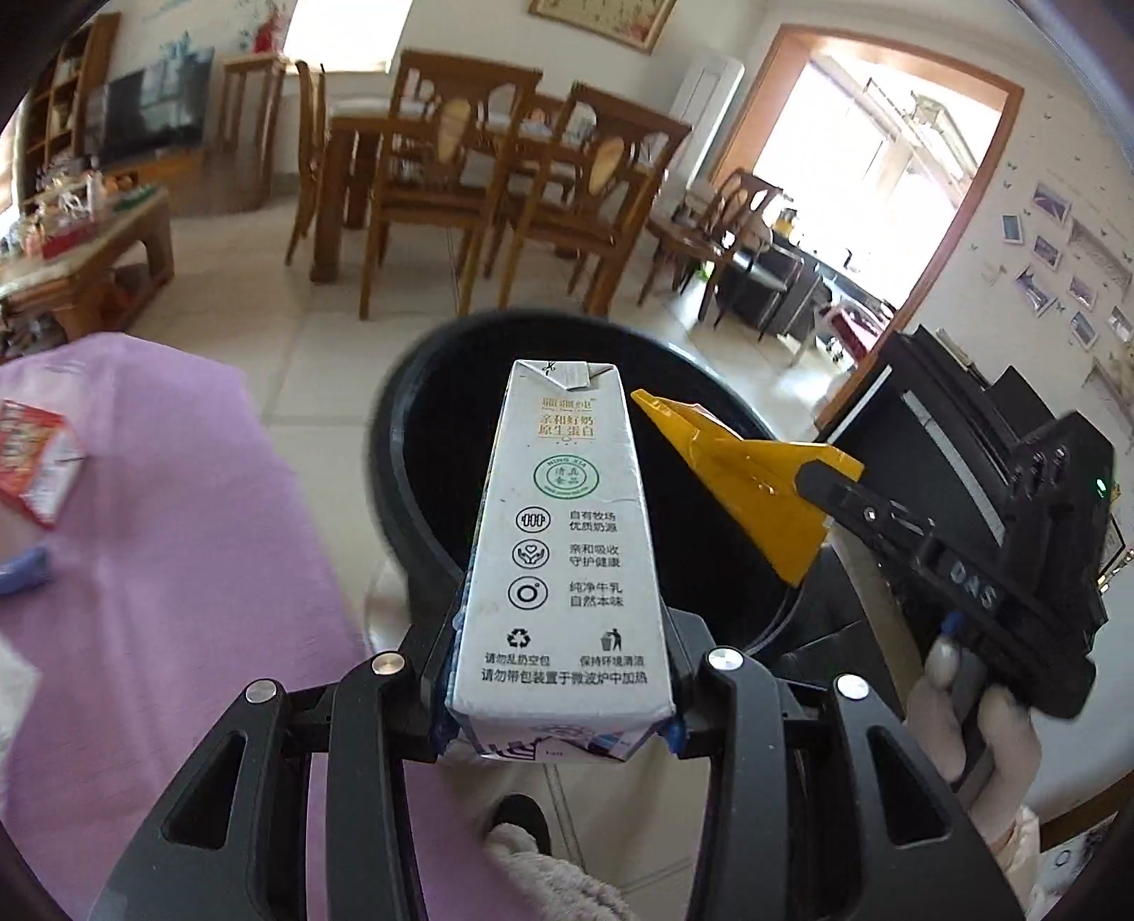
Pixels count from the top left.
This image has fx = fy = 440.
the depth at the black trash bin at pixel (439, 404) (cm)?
Roughly 22.0 cm.

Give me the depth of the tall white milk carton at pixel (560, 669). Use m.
Roughly 0.068 m.

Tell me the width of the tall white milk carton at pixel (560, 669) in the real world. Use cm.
Roughly 3.6 cm.

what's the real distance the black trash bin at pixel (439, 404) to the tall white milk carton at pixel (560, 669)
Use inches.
Roughly 7.0 in.

